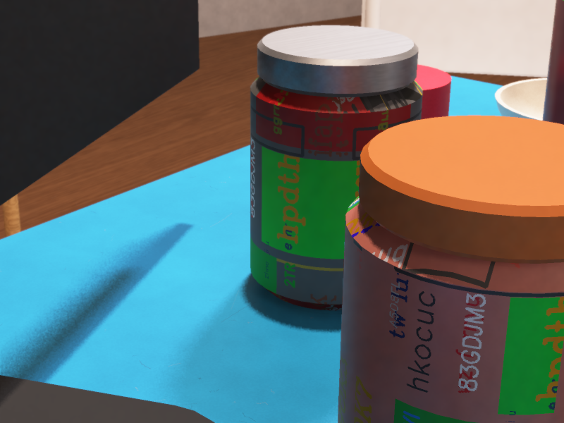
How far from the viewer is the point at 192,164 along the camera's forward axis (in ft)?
9.592

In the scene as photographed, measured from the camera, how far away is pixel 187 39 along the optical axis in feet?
1.550

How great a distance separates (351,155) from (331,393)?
9.4 centimetres

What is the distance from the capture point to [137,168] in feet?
9.484

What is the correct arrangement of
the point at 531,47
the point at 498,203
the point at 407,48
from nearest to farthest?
the point at 498,203
the point at 407,48
the point at 531,47

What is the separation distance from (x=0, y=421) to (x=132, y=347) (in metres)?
0.075

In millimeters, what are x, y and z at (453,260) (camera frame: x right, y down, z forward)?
(42, 12, 247)

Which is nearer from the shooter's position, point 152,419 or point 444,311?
point 444,311

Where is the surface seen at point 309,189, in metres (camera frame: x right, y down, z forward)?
(0.011, -0.009, 0.407)

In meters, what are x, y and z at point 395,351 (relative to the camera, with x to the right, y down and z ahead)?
(0.029, 0.036, 0.261)

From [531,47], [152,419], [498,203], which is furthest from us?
[531,47]

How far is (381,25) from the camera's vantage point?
183.3 centimetres

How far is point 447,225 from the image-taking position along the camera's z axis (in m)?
0.243

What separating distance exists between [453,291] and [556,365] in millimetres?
32

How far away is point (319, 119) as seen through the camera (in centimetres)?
39.5

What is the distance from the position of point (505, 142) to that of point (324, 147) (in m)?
0.127

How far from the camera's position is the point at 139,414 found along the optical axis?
1.119ft

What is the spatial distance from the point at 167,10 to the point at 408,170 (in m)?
0.218

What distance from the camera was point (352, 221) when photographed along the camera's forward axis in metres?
0.276

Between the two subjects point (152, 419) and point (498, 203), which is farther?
point (152, 419)

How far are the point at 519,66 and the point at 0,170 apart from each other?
160.1cm

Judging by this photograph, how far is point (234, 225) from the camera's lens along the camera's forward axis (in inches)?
20.35

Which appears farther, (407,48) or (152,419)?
(407,48)
